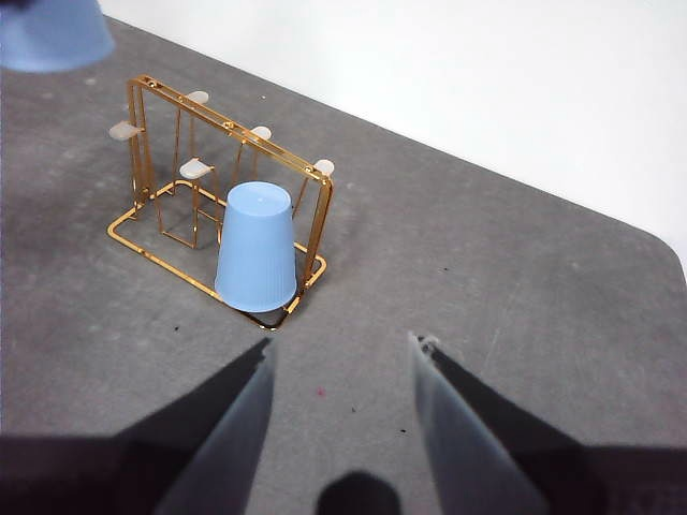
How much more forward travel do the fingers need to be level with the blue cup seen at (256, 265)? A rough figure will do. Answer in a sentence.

In the pointing direction, the distance still to close between the jaws and the blue cup seen at (256, 265) is 12in.

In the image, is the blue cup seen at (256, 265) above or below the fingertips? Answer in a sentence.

The blue cup seen at (256, 265) appears above the fingertips in the image.

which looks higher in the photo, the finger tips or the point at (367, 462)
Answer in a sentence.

The finger tips are higher in the photo.

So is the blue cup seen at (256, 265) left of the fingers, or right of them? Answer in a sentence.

Aligning the TCP with the blue cup seen at (256, 265) requires a shift to the left.

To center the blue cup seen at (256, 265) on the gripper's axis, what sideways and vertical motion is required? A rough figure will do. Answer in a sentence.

The alignment correction needed for the blue cup seen at (256, 265) in the gripper's own frame is 3in left and 4in down.

